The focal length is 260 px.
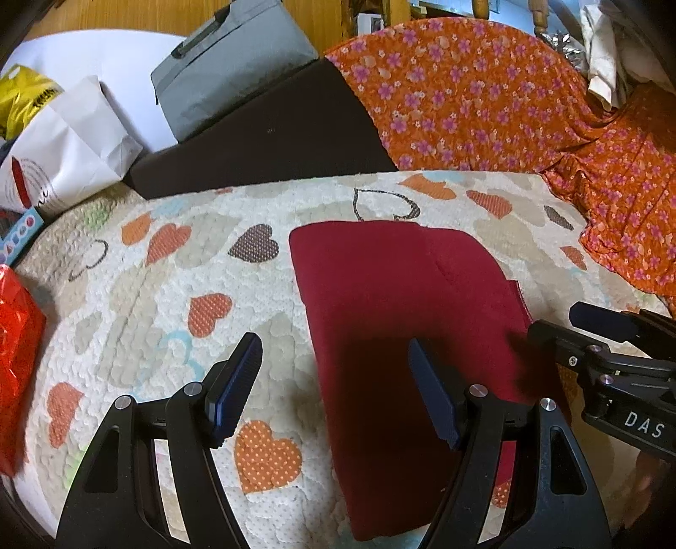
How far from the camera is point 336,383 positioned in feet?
0.483

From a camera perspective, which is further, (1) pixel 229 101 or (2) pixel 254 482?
(1) pixel 229 101

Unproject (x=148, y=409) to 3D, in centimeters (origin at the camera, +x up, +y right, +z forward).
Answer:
(-4.5, -6.3, 6.3)

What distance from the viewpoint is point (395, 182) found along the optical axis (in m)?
0.451

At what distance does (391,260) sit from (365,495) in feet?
0.566

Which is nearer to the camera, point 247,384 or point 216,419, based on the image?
point 216,419

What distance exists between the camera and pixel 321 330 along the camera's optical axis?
0.569ft

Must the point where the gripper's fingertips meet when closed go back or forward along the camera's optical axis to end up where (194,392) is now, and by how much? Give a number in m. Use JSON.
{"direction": "back", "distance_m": 0.059}

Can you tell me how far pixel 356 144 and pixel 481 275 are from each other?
382mm

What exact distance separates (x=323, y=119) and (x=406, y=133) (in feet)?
0.551

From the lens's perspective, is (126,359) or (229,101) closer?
(126,359)

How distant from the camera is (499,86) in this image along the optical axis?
0.350 m

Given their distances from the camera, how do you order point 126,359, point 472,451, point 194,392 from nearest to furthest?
1. point 472,451
2. point 194,392
3. point 126,359

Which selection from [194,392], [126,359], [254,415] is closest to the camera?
[194,392]

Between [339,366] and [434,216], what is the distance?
29.7 cm

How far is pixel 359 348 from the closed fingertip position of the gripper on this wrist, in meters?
0.034

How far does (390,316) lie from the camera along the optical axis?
0.172 meters

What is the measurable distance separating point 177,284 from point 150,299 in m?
0.045

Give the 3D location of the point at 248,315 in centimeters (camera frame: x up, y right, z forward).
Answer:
(-4.0, -9.1, 26.2)

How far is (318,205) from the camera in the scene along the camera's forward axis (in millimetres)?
395

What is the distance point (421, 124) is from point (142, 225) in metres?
0.581

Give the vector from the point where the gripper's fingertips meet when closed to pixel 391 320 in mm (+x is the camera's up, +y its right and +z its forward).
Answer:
(6, 39, 40)

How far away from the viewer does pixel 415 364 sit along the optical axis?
0.335 feet

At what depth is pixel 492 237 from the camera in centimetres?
33.0

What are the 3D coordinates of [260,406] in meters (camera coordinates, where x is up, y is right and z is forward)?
(-0.105, -0.061, 0.188)

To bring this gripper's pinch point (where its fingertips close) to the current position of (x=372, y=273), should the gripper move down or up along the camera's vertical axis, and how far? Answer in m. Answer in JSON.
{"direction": "up", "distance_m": 0.038}

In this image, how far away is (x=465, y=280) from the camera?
19.4 cm
